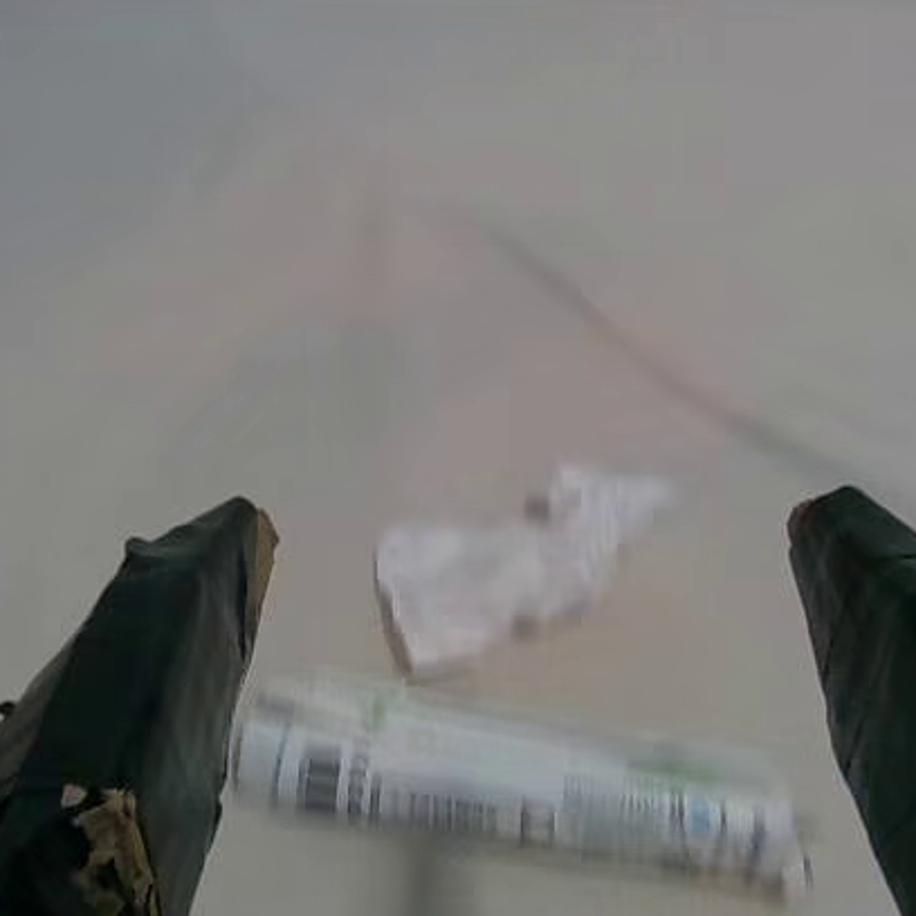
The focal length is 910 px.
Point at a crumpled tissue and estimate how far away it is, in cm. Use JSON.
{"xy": [513, 573], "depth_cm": 27.9}
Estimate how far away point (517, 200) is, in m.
0.456
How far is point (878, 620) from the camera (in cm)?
8.2
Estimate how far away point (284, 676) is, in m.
0.252
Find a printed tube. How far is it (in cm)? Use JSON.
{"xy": [506, 784], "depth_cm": 22.5}
